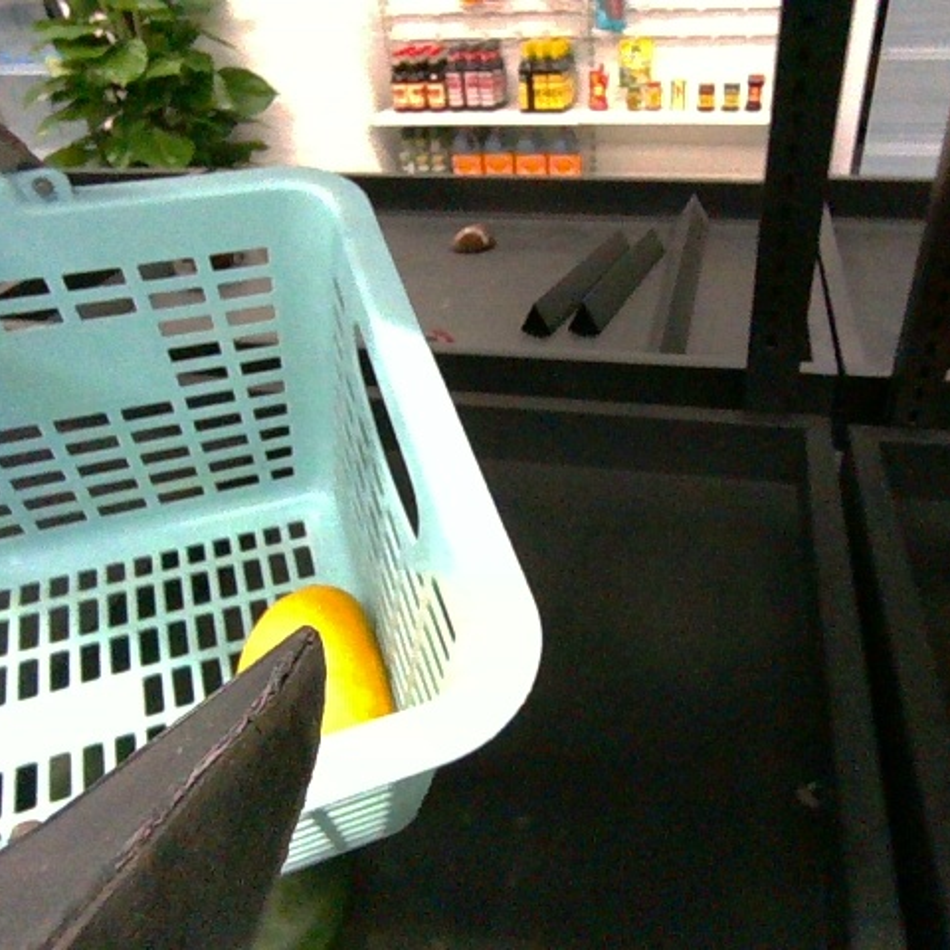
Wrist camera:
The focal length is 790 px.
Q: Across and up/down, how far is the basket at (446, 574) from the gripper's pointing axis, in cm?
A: 5.0 to the left, then 7.6 down
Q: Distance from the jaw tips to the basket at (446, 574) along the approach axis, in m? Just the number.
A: 0.121
